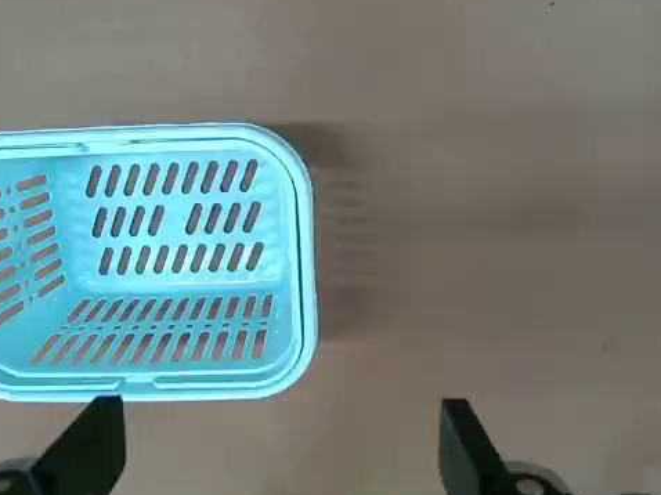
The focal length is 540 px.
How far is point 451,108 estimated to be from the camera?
1.868 ft

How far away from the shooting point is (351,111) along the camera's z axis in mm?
570

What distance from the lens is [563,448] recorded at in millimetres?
700

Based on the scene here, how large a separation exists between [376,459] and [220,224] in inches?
14.49

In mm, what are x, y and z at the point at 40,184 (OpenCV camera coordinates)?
(-309, -67, 557)

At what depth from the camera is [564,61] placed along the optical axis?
55.5cm

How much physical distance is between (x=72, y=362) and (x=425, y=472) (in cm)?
46.3

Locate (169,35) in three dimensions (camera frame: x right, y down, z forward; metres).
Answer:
(-0.168, -0.221, 0.546)

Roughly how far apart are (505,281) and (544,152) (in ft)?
0.497

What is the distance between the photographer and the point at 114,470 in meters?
0.133

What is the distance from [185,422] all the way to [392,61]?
1.658 feet

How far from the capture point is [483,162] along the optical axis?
0.586 metres

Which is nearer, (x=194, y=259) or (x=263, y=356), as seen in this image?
(x=263, y=356)

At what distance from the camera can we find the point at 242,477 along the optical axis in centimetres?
71.5

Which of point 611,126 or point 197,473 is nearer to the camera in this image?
point 611,126

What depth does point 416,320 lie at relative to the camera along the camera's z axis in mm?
644

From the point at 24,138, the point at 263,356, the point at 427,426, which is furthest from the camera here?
the point at 427,426

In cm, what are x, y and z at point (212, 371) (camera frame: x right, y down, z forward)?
(-10.6, 11.1, 48.1)

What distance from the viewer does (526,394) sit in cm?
67.5

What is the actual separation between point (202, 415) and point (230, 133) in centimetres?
42.4

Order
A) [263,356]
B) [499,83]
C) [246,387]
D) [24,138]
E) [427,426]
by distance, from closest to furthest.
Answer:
[24,138] → [246,387] → [263,356] → [499,83] → [427,426]

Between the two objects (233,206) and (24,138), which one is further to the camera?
(233,206)

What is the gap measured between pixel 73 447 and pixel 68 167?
0.541 meters
